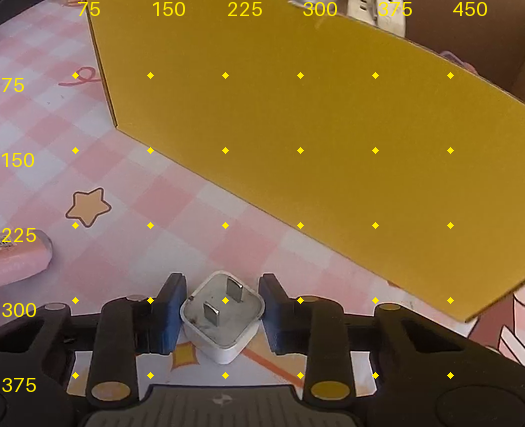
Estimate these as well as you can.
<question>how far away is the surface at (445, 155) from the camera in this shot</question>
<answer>11.2 cm</answer>
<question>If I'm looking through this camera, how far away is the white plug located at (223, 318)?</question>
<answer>12.6 cm</answer>
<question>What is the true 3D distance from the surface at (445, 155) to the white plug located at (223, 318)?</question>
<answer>9.3 cm</answer>
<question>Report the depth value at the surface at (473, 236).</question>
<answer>12.9 cm</answer>
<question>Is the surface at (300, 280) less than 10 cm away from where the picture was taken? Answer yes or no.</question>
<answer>no</answer>
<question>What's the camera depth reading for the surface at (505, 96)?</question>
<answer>8.5 cm</answer>
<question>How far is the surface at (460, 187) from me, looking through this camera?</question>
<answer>11.7 cm</answer>
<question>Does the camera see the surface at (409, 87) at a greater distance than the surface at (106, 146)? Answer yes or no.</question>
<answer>no</answer>
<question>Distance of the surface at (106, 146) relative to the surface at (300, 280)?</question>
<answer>14.3 cm</answer>
